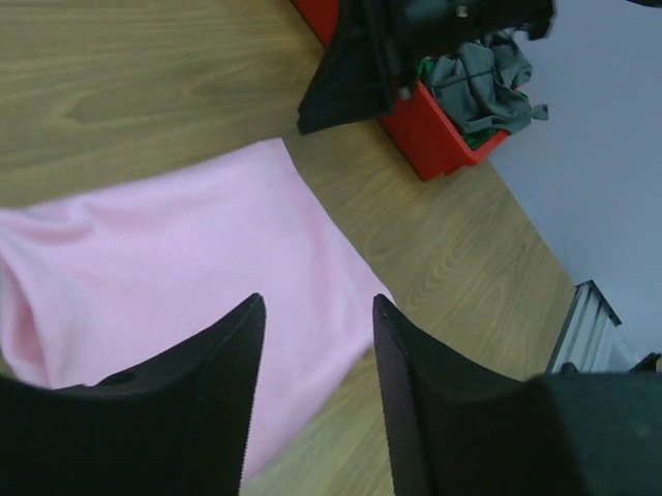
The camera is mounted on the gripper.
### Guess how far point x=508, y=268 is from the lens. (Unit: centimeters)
56.0

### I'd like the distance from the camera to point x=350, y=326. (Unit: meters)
0.317

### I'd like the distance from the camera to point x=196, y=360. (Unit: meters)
0.086

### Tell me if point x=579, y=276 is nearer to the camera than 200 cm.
yes

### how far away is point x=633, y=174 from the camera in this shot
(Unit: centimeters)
59.6

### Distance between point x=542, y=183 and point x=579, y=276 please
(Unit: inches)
7.0

